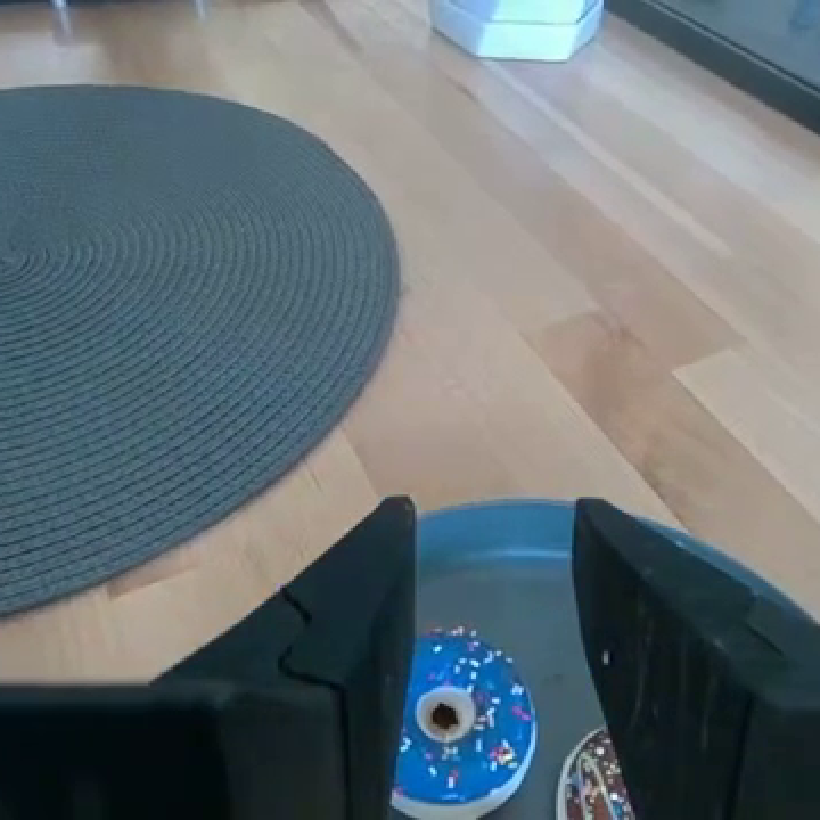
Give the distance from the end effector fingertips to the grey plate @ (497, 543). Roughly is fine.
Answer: 13 centimetres.
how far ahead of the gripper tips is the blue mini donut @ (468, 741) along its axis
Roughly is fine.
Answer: 5 centimetres.
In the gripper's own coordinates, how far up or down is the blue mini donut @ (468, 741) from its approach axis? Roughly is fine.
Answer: Down 9 centimetres.
